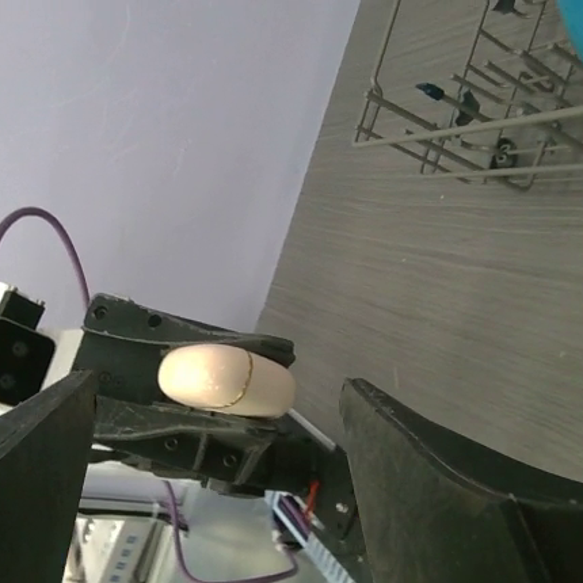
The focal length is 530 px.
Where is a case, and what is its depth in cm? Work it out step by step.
Position in the image: (224, 381)
Edge pixels: (159, 368), (295, 390)
Size in the image = sqrt((295 - 159)^2 + (390 - 368)^2) = 138 px
Physical size: about 5.4 cm
Distance = focal length * physical size / size in the image = 530 * 5.4 / 138 = 20.7 cm
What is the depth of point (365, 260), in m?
0.619
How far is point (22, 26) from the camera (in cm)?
66.5
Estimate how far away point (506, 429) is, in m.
0.416
